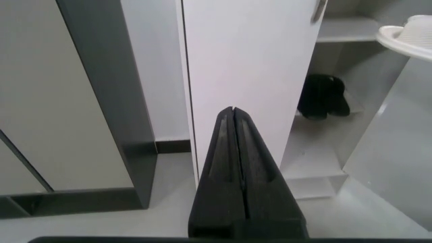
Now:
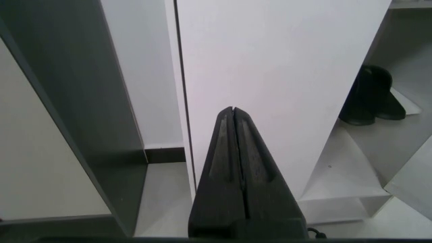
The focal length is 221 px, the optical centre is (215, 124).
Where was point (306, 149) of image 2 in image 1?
[276, 137]
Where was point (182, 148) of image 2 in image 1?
[188, 141]
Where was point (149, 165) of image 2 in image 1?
[159, 155]
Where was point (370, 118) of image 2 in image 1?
[323, 114]
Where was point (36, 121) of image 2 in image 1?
[93, 115]
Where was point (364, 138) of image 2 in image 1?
[331, 132]
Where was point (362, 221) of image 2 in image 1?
[330, 197]
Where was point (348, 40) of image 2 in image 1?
[295, 64]
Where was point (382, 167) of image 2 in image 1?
[341, 153]
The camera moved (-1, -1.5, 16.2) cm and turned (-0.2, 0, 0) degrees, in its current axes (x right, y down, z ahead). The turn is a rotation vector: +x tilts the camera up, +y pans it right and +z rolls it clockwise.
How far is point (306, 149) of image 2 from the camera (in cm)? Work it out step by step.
Match in image 1: (276, 137)
Lens distortion: small
With the camera's turn undone = (276, 137) rotated by (0.2, 0, 0) degrees = (276, 136)
Disparity in x = 276 − 306 = -30 px
Pixels from centre = 276 − 215 = 61 px
Depth = (focal length × move right − pixels from centre × move ahead) / disparity = (221 × (-1) − 61 × 16.2) / (-30) = (-221 − 988.2) / (-30) = -1209.2 / (-30) = 40.3 cm
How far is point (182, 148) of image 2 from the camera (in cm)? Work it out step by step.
Match in image 1: (188, 141)
Lens distortion: small
With the camera's turn undone = (188, 141) rotated by (0.2, 0, 0) degrees = (188, 140)
Disparity in y = 140 − 148 = -8 px, too small to triangulate
Depth by eye ≈ 73.9 cm
